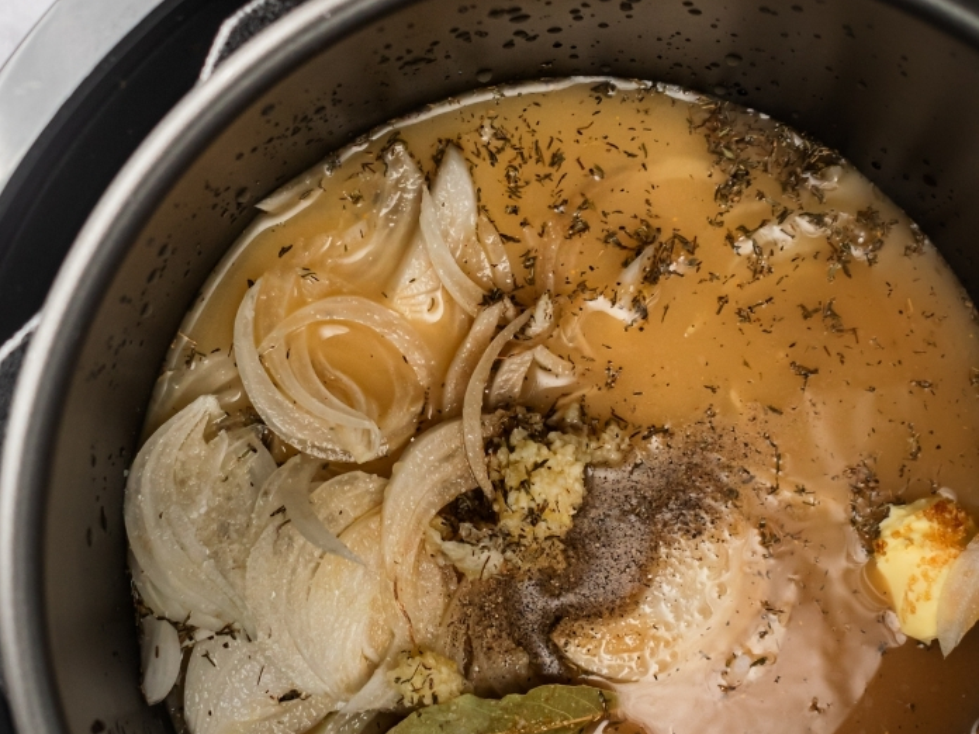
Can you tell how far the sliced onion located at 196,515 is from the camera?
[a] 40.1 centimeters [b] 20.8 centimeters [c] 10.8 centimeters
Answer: a
